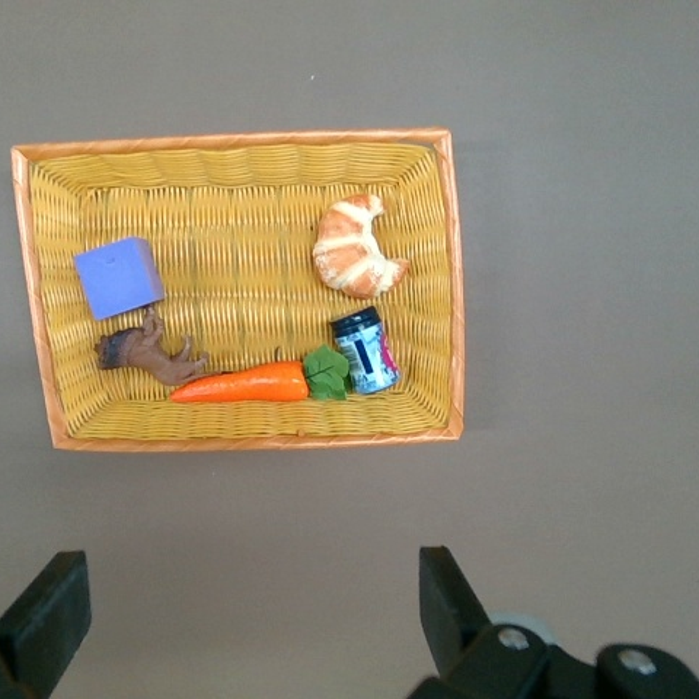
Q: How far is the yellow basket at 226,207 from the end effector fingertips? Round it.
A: 45 cm
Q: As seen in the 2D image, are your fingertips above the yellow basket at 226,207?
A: no
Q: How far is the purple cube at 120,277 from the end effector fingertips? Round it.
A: 39 cm
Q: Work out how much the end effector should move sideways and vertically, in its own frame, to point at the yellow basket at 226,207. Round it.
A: 5 cm left / 16 cm up
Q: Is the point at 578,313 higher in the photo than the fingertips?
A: yes
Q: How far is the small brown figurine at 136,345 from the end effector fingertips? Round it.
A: 41 cm
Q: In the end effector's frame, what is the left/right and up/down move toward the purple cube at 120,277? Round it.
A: 14 cm left / 9 cm up
